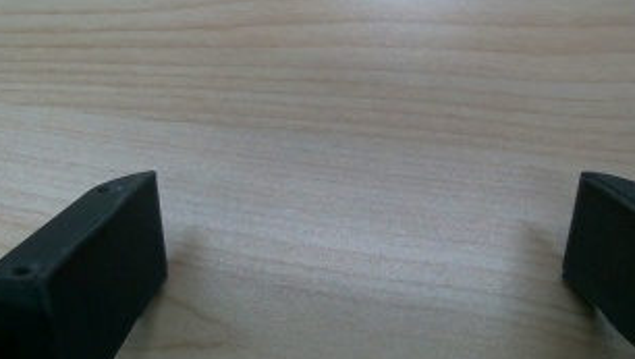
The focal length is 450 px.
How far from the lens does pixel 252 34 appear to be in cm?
13.1

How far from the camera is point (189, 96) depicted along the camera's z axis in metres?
0.121

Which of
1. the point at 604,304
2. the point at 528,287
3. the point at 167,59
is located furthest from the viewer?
the point at 167,59

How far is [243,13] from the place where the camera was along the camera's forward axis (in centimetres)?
13.5

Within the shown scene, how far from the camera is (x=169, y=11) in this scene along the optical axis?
13.5 centimetres

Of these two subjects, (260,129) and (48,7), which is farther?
(48,7)

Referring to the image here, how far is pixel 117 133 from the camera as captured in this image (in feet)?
0.383

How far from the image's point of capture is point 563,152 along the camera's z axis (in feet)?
0.367

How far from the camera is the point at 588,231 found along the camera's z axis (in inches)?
3.13

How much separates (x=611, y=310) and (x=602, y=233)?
1.3 cm

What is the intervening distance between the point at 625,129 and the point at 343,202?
0.251 feet

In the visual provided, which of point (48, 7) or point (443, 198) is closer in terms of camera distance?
point (443, 198)

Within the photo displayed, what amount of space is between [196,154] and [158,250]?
0.035 m

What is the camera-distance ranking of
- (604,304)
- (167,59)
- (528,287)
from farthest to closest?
1. (167,59)
2. (528,287)
3. (604,304)

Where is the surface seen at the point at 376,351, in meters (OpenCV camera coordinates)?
(0.012, 0.035, 0.093)

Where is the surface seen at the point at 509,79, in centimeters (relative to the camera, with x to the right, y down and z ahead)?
(5.3, -2.8, 12.2)

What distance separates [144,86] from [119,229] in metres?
0.064

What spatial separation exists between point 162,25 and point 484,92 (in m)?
0.094

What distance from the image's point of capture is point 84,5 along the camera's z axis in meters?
0.137

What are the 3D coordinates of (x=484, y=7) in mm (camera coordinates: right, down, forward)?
(51, -53, 134)

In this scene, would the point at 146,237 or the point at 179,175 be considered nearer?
the point at 146,237

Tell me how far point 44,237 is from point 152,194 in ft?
0.068

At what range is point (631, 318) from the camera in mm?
71
